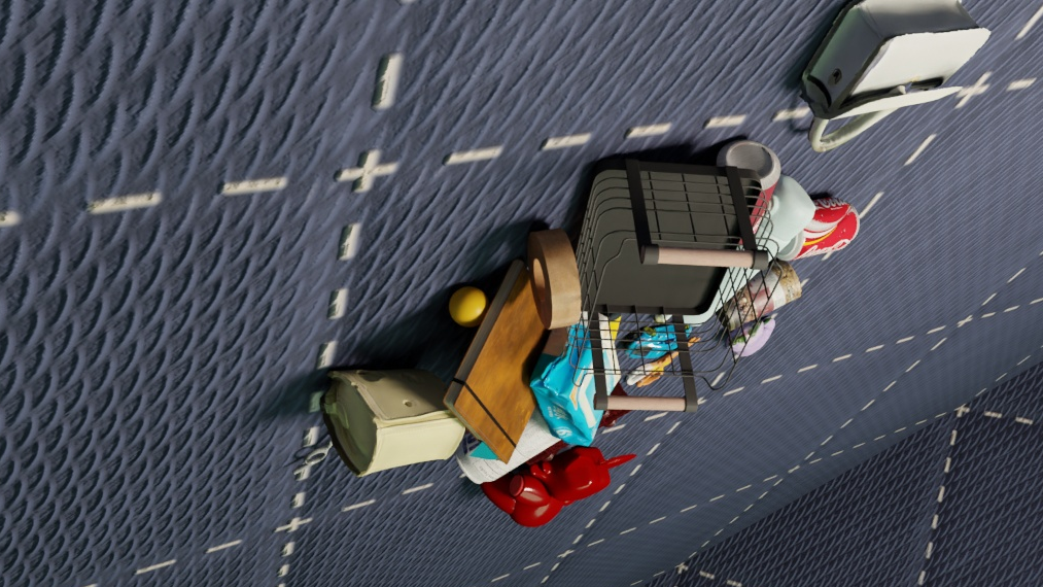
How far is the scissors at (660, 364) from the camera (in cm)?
135.3
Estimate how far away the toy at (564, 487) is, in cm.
141.8
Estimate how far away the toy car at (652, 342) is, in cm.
125.7
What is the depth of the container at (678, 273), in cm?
90.8
